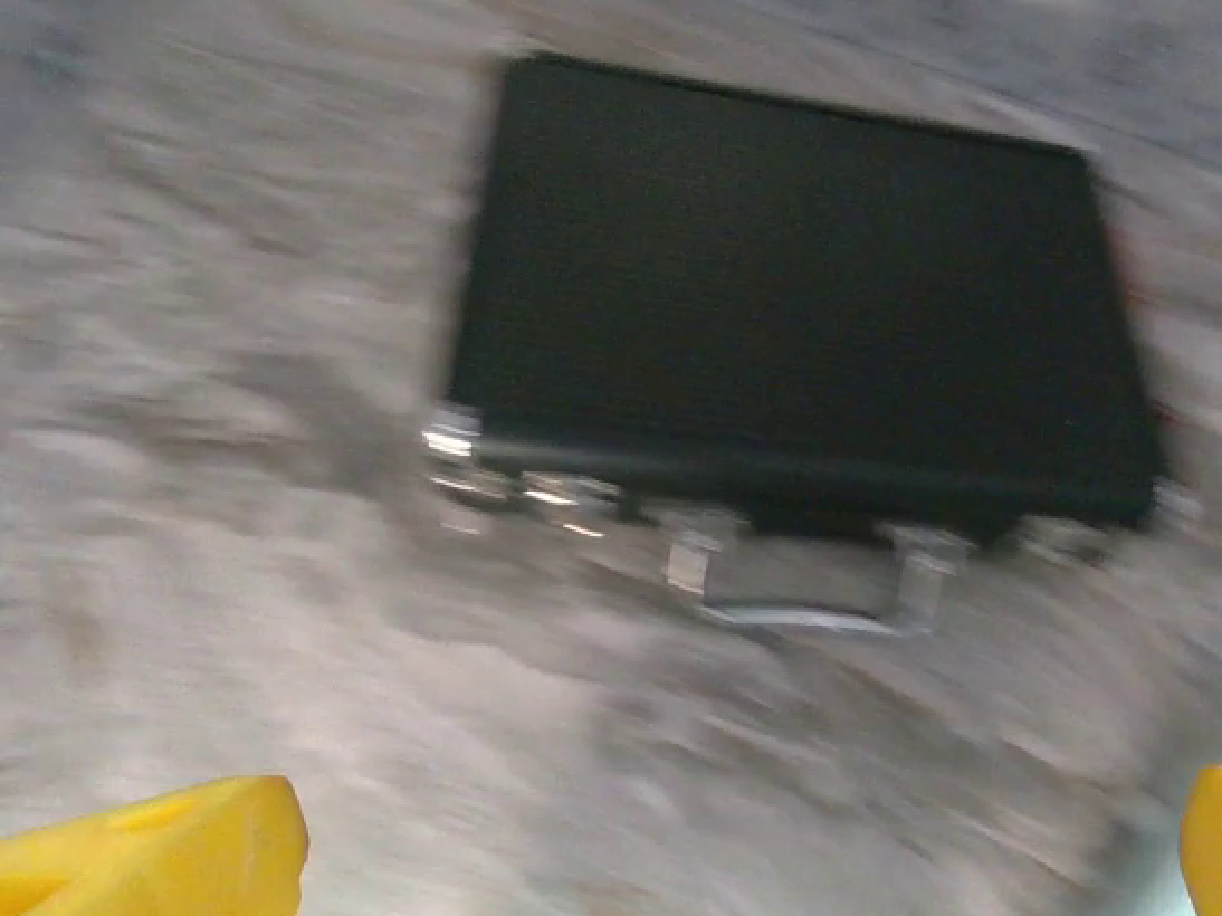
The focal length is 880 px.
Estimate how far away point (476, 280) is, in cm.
32.5
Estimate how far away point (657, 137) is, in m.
0.38
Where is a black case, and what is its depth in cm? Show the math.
Location: (816, 318)
Edge pixels: (470, 259), (1143, 379)
Size in the image = √((1143 − 470)² + (379 − 259)²) = 684 px
Real size ≈ 28.0 cm
Depth = focal length × real size ÷ size in the image = 880 × 28.0 ÷ 684 = 36.0 cm
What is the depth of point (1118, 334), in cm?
38.0
